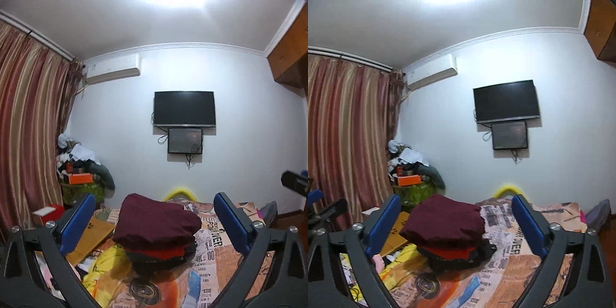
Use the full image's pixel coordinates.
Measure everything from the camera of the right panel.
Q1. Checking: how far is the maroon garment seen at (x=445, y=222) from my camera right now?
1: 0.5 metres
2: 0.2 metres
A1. 1

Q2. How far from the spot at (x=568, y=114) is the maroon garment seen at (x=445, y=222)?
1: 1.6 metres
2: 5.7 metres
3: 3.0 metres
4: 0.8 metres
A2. 1

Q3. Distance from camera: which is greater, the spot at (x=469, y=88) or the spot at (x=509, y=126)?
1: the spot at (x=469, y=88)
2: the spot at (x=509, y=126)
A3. 1

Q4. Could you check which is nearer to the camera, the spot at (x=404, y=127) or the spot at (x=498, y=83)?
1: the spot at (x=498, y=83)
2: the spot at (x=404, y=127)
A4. 1

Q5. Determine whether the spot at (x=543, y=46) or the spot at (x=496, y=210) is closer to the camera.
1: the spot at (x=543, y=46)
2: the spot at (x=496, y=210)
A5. 2

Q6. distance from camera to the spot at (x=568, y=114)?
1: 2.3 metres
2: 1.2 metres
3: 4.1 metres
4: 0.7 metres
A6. 2

